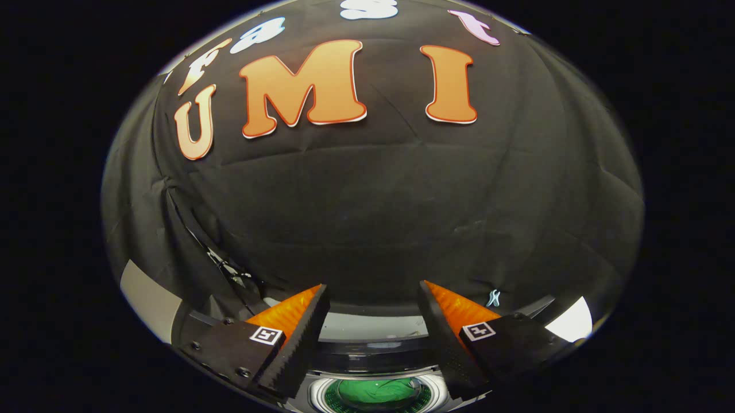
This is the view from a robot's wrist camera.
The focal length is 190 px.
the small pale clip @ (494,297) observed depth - 0.880 metres.
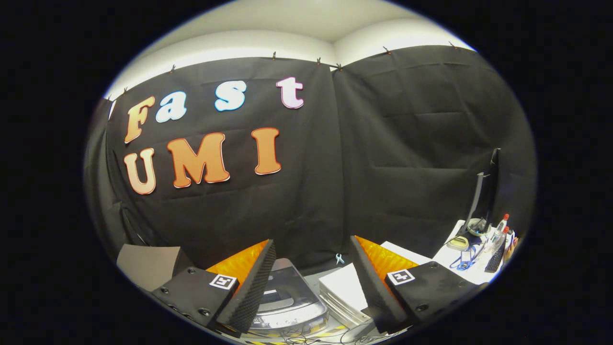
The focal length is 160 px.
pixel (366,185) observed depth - 1.058 metres.
